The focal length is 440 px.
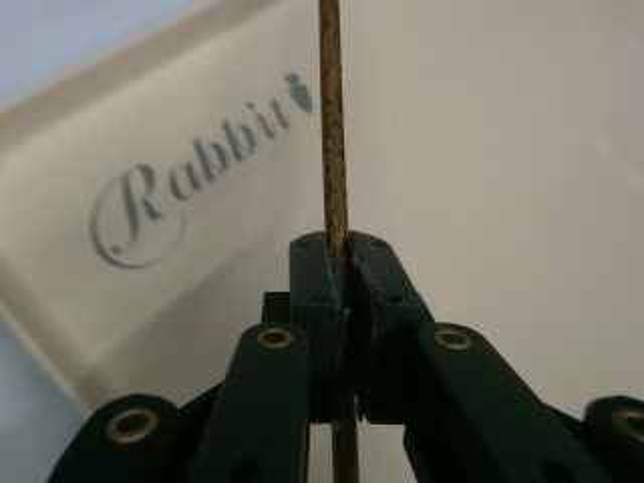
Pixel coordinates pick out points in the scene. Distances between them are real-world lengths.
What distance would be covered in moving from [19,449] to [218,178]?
0.330ft

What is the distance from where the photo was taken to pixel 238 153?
16.2 centimetres

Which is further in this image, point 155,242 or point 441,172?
point 441,172

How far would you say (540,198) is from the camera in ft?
0.610

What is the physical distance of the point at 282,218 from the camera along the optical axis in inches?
6.13

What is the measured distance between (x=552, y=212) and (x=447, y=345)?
0.142m

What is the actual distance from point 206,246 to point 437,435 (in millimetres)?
102

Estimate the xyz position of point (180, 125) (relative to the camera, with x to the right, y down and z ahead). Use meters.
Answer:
(-0.053, -0.043, 0.161)

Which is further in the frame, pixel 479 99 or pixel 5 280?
pixel 479 99

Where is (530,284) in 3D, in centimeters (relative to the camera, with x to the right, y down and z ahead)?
(7.8, 1.6, 16.8)

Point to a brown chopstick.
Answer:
[333,129]

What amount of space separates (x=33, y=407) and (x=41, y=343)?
0.061 ft

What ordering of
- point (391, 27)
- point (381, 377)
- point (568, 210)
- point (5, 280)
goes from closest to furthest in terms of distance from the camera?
1. point (381, 377)
2. point (5, 280)
3. point (568, 210)
4. point (391, 27)

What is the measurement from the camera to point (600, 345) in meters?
0.164

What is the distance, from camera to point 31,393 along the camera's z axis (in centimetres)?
11.8

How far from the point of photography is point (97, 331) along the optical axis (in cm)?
12.7

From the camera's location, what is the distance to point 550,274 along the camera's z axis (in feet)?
0.564

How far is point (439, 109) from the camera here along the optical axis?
0.193m
